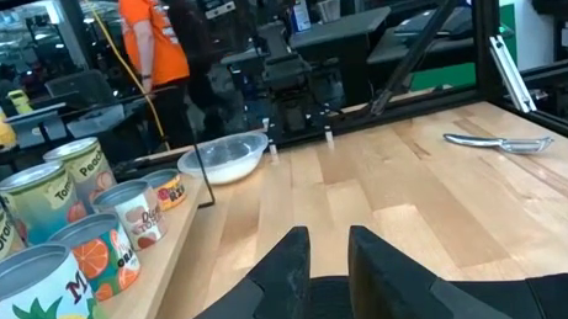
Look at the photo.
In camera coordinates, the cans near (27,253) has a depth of 28 cm.
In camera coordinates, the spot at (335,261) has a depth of 39 cm.
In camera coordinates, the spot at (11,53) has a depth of 312 cm.
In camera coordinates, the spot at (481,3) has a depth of 68 cm.
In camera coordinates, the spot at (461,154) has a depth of 55 cm.
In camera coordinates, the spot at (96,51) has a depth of 325 cm.
